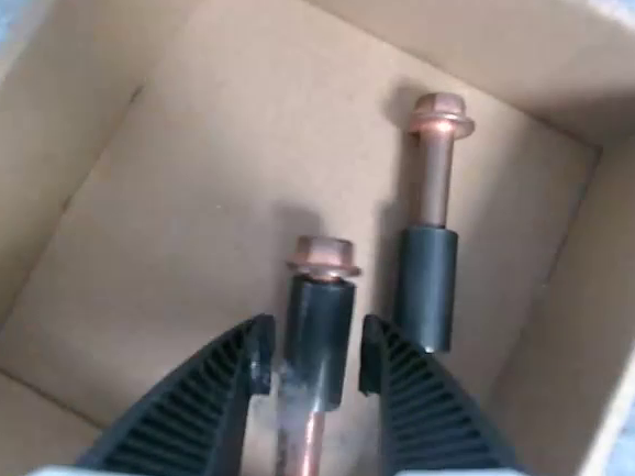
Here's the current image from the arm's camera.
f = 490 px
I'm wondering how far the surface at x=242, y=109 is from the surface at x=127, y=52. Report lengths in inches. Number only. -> 1.4
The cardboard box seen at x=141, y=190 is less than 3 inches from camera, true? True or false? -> false
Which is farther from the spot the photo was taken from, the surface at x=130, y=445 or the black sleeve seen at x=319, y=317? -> black sleeve seen at x=319, y=317
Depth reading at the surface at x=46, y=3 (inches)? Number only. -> 4.2
